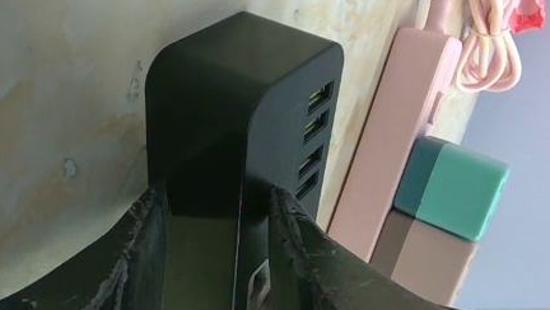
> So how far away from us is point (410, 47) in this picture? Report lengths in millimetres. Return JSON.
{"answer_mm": 291}
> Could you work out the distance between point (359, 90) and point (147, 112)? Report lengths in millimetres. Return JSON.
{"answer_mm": 164}
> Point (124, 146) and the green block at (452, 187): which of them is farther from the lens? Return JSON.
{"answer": "green block at (452, 187)"}
